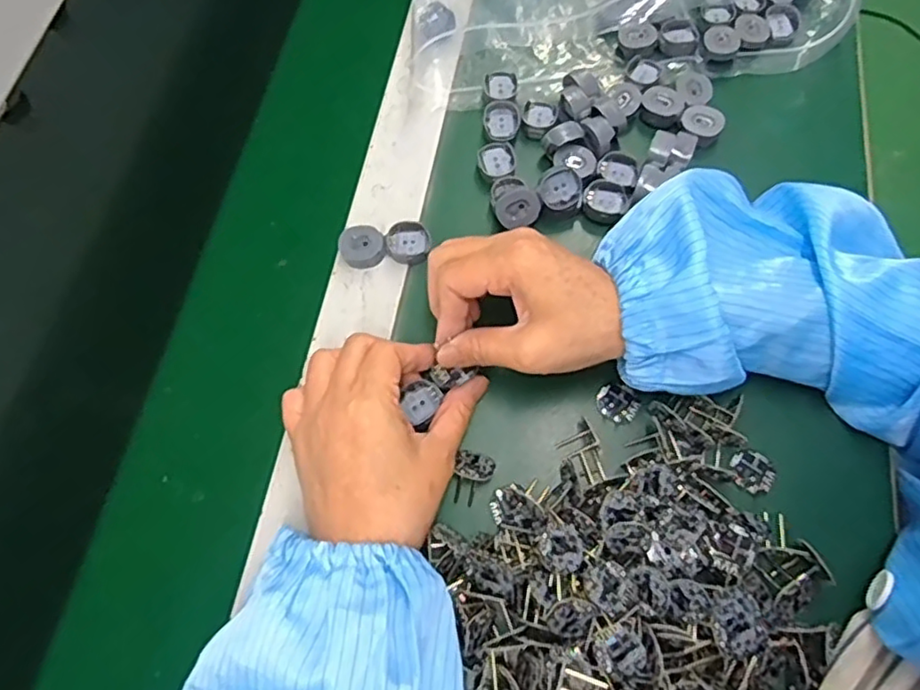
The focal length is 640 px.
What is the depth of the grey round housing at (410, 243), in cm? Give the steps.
Edge pixels: (384, 243), (430, 243)
Physical size ≈ 3.0 cm
Size in the image = 430 - 384 = 46 px
Depth = focal length * physical size / size in the image = 640 * 3.0 / 46 = 41.7 cm
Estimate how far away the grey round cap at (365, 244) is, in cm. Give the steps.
Edge pixels: (337, 248), (386, 248)
Physical size ≈ 3.2 cm
Size in the image = 386 - 337 = 49 px
Depth = focal length * physical size / size in the image = 640 * 3.2 / 49 = 41.8 cm
